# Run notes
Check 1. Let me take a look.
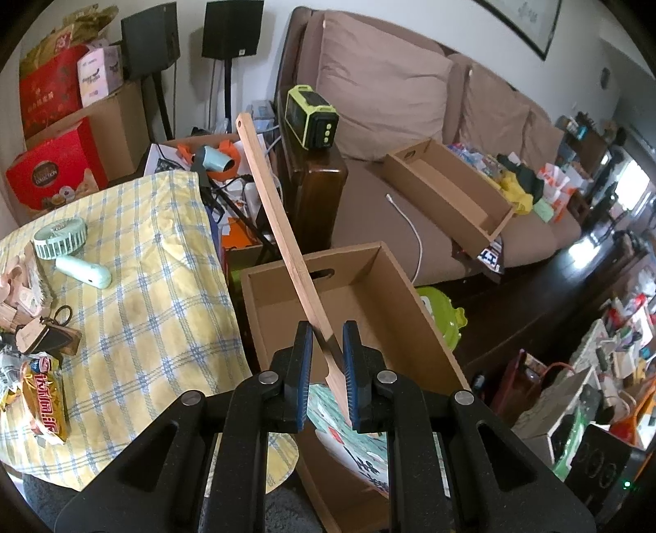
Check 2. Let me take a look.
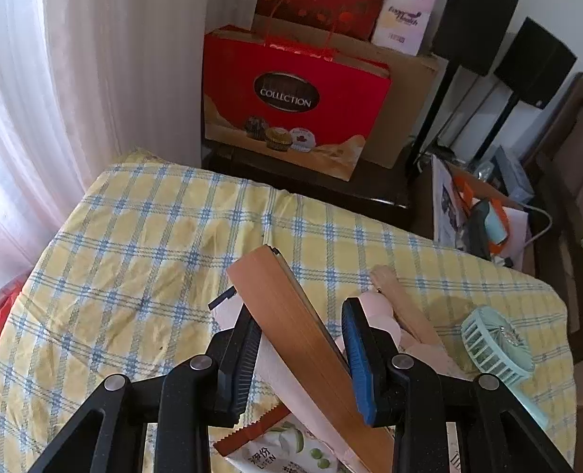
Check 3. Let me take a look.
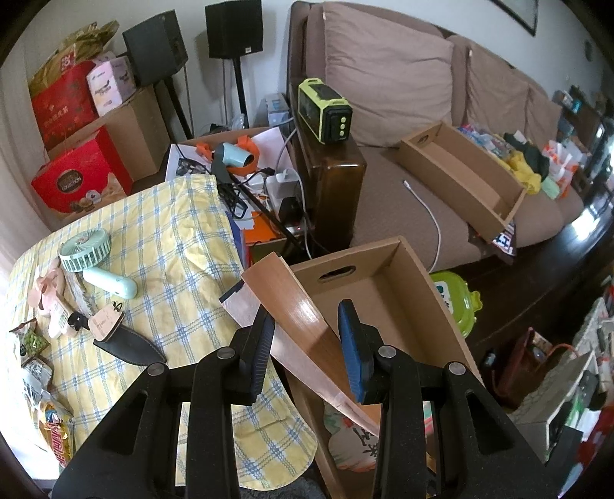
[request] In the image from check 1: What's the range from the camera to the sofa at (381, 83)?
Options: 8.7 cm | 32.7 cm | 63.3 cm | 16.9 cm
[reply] 63.3 cm
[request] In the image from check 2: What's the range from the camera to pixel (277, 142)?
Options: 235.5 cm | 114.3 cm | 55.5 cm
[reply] 55.5 cm
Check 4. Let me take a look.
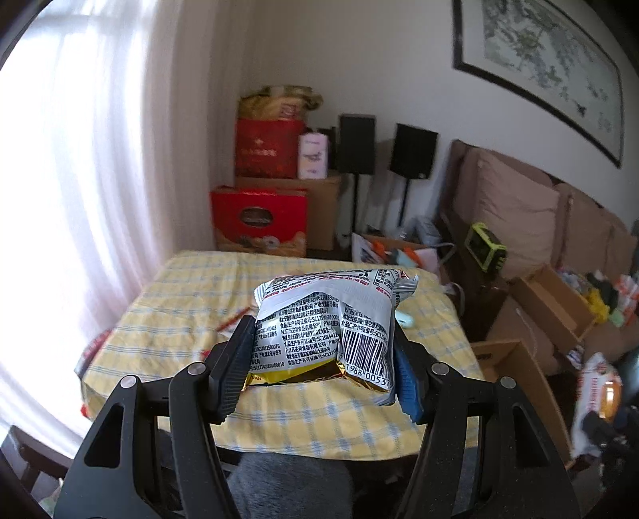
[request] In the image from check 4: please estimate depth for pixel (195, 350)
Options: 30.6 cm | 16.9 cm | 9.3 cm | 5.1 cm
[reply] 30.6 cm
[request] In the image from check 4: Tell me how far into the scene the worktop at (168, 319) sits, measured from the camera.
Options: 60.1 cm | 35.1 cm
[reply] 35.1 cm
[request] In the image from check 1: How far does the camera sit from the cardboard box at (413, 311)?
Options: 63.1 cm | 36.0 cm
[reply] 36.0 cm
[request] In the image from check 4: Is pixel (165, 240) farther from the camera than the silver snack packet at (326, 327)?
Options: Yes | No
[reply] Yes
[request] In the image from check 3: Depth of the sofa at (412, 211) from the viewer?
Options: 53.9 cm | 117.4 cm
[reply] 53.9 cm
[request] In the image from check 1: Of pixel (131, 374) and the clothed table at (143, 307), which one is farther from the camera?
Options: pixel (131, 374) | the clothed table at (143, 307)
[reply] the clothed table at (143, 307)
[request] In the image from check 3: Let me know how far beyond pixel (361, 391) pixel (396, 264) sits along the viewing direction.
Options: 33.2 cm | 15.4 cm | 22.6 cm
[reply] 33.2 cm
